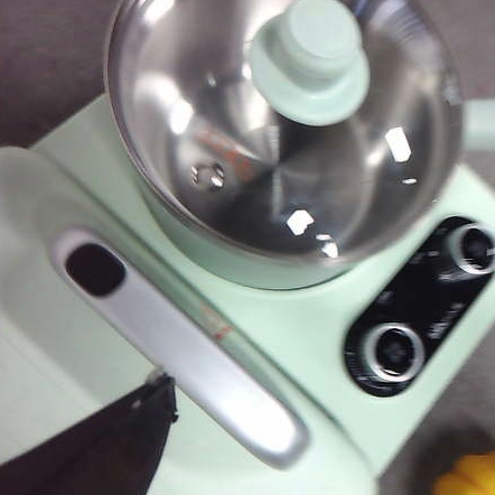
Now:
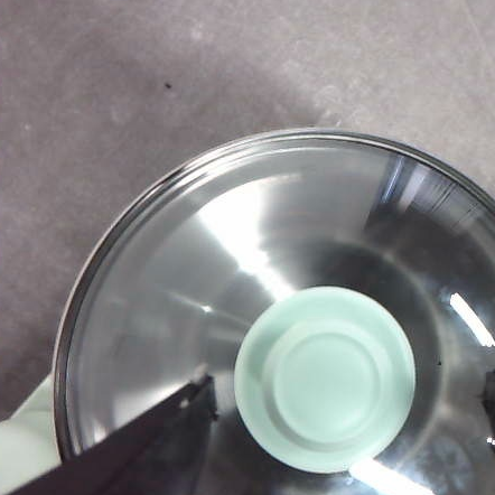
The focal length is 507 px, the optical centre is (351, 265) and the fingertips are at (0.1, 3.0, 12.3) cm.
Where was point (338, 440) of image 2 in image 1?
[330, 57]
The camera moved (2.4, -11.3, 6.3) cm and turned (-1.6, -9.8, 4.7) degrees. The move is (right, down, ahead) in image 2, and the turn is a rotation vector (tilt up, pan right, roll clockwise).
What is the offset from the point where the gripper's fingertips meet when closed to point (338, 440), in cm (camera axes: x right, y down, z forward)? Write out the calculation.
In image 1: (330, 57)
Lens distortion: small
Without the rotation = (330, 57) rotated by (1.6, 9.8, -4.7) degrees = (399, 38)
Disparity in y = 38 − 440 = -402 px
Pixels from centre = 38 − 265 = -227 px
Depth = (focal length × move down − pixels from centre × move ahead) / disparity = (507 × (-11.3) − (-227) × 6.3) / (-402) = (-5729.1 − (-1430.1)) / (-402) = -4299 / (-402) = 10.7 cm
Right of the camera = (x − centre x) × depth / focal length = (338 − 351) × 10.7 / 507 = -0.3 cm
Down from the camera = (y − centre y) × depth / focal length = (440 − 265) × 10.7 / 507 = 3.7 cm
Offset = (right, down, depth) − fingertips = (-0.3, 3.7, 10.7) − (0.1, 3.0, 12.3) = (-0.4, 0.7, -1.6) cm
Between the fingers? yes
